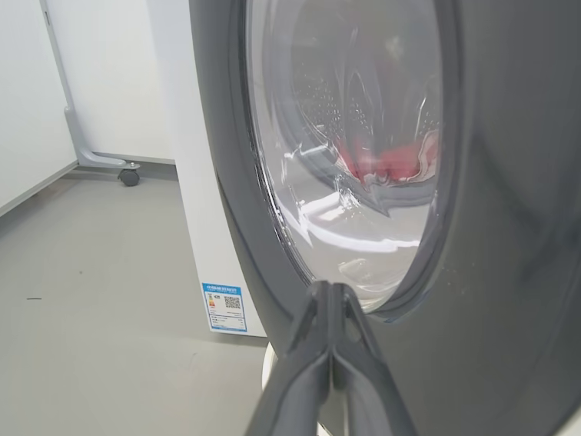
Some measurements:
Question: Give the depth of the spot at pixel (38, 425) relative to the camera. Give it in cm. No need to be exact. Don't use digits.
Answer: fifty-three centimetres

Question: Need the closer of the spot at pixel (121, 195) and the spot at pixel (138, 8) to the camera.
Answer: the spot at pixel (138, 8)

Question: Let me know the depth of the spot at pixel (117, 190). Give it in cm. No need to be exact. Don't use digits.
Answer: one hundred nine centimetres

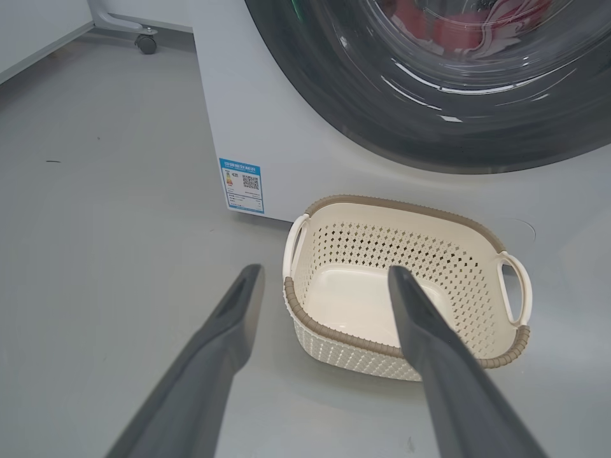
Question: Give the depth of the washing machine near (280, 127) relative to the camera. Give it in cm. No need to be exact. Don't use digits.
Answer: thirty-nine centimetres

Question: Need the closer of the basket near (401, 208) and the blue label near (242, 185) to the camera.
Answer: the basket

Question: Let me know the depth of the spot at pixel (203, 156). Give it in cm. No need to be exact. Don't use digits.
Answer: sixty-three centimetres

